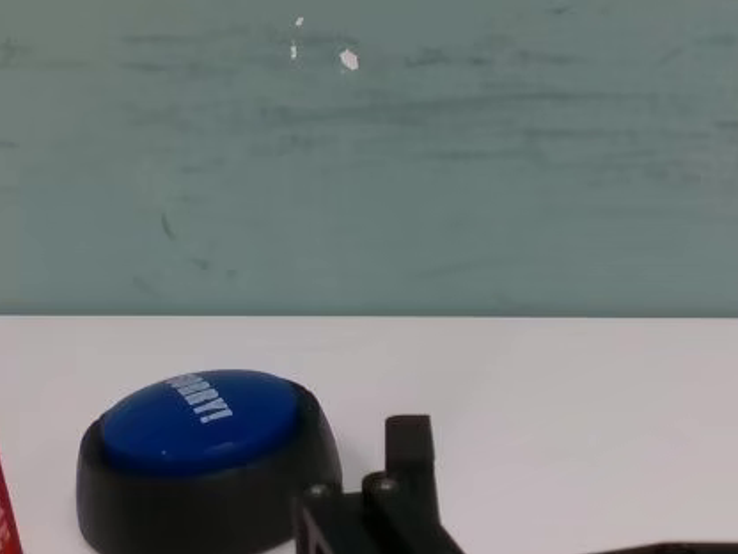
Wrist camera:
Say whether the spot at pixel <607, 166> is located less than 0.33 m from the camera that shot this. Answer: No.
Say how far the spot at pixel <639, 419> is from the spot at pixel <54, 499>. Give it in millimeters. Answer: Approximately 212 mm.
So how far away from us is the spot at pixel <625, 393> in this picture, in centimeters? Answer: Approximately 41.5 cm.
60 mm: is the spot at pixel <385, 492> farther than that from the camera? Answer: Yes.
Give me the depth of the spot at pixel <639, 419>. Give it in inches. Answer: Approximately 15.5 in.
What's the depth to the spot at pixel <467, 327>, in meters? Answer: Approximately 0.497 m.
